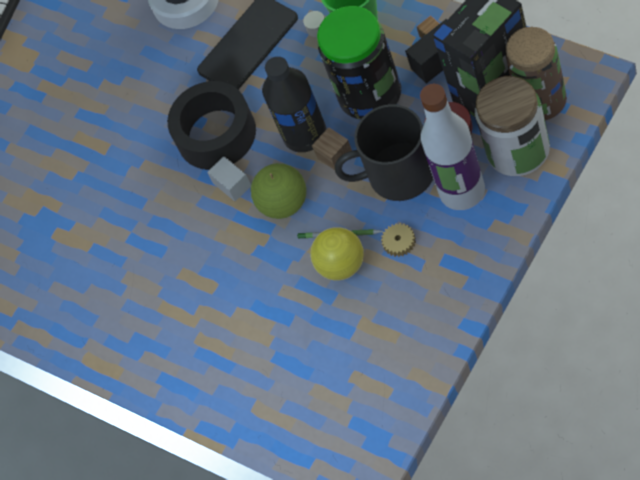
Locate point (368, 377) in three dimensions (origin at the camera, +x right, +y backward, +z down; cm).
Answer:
(6.0, -247.4, 17.0)

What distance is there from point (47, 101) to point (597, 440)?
1.09 meters

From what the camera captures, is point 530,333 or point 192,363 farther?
point 530,333

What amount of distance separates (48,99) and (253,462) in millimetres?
647

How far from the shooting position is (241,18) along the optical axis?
276.9 cm

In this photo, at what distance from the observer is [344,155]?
2538mm

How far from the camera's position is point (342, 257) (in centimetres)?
249.5

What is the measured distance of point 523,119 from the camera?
246.1 cm

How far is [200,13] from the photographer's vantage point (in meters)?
2.77

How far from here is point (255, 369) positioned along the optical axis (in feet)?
8.25

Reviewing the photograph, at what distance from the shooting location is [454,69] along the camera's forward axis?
8.330ft

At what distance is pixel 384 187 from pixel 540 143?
0.679ft

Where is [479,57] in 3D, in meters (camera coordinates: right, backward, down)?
(0.199, -2.487, -0.227)

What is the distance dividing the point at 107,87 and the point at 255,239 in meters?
0.34

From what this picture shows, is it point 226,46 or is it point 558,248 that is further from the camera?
point 558,248

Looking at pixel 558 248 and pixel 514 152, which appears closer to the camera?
pixel 514 152

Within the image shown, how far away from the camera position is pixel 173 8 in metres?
2.77

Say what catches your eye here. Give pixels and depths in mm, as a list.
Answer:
- jar (512, 126): 2461 mm
- cylinder (313, 22): 2724 mm
